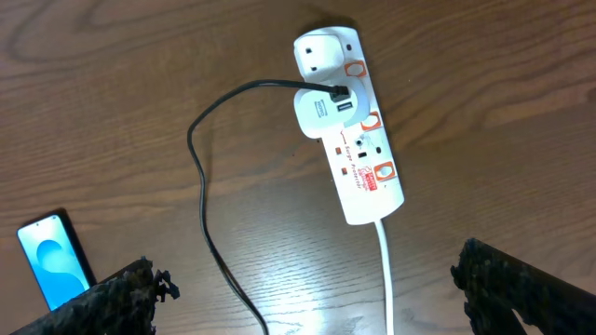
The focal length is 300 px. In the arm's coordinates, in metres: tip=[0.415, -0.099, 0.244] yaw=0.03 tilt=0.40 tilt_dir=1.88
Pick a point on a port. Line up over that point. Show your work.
Port: at (345, 106)
Where the gripper would land: (322, 186)
Gap right in the image: about 0.022 m
Gap up in the image: about 0.081 m
Image right, in the arm's axes = (cos(yaw), sin(yaw)) = (cos(0.03), sin(0.03)) = (1.000, 0.030)
Image up, in the arm's axes = (-sin(yaw), cos(yaw)) = (-0.030, 1.000)
Move = gap right * image right + gap up * image up = 0.022 * (1.000, 0.030) + 0.081 * (-0.030, 1.000) = (0.020, 0.082) m
Goal = tip + move = (0.415, -0.099) + (0.020, 0.082) = (0.435, -0.017) m
Distance to move = sqrt(0.020^2 + 0.082^2) = 0.084 m
Lined up before the move (within 0.02 m)? 0.084 >= 0.02, so no
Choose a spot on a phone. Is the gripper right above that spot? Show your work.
Phone: at (48, 240)
Where the gripper would land: (322, 186)
Gap right in the image: about -0.351 m
Gap up in the image: about -0.077 m
Image right, in the arm's axes = (cos(yaw), sin(yaw)) = (cos(0.03), sin(0.03)) = (1.000, 0.030)
Image up, in the arm's axes = (-sin(yaw), cos(yaw)) = (-0.030, 1.000)
Move = gap right * image right + gap up * image up = -0.351 * (1.000, 0.030) + (-0.077) * (-0.030, 1.000) = (-0.349, -0.088) m
Goal = tip + move = (0.415, -0.099) + (-0.349, -0.088) = (0.066, -0.187) m
Distance to move = sqrt((-0.349)^2 + (-0.088)^2) = 0.360 m
Lined up (within 0.02 m)? 0.360 >= 0.02, so no
